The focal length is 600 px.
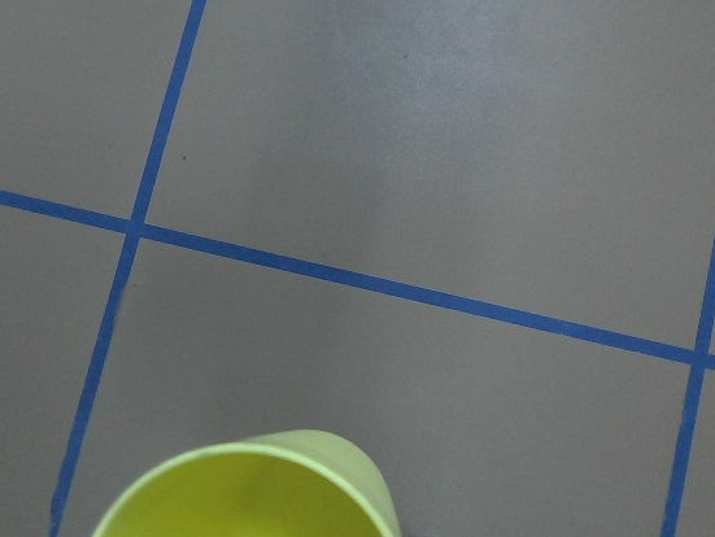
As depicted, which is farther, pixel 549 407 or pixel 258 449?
pixel 549 407

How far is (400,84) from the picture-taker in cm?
42.5

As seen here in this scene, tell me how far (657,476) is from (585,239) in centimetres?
16.8

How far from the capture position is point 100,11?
0.425 meters

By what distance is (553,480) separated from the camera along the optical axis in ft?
1.347

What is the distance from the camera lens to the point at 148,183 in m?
0.418

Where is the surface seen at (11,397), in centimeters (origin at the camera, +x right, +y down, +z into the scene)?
(-23.6, 8.8, 40.8)

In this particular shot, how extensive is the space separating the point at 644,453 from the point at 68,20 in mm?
506

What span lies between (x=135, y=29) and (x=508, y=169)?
11.24 inches

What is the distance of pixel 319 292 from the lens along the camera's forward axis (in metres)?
0.416

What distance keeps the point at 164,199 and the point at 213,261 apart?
0.056 meters

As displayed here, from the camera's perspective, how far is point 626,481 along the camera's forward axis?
1.349ft

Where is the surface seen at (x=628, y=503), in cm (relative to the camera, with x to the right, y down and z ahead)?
(18.3, 15.9, 41.0)

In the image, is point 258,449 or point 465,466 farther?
point 465,466

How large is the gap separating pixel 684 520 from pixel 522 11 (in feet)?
1.221

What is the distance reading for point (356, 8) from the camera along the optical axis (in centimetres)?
42.8

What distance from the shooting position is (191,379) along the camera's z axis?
1.348 ft

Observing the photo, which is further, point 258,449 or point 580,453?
point 580,453

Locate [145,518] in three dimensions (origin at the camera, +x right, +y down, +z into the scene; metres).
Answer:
(-0.057, 0.067, 0.161)

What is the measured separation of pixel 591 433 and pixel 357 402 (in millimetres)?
160

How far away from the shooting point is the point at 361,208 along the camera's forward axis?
420 millimetres
